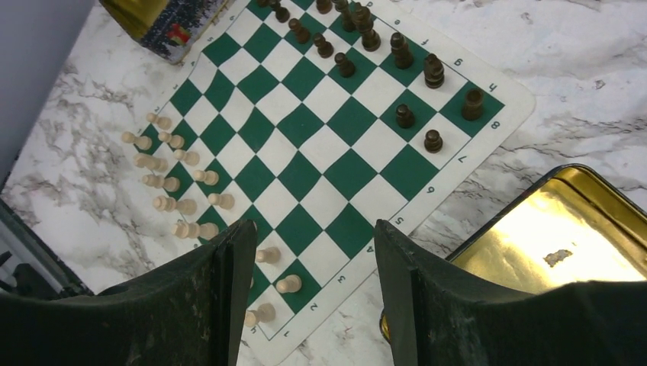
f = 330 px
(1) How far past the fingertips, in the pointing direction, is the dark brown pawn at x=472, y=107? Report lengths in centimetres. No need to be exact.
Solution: 13 cm
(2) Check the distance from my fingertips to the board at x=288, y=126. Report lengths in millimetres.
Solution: 207 mm
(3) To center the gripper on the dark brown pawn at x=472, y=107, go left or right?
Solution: right
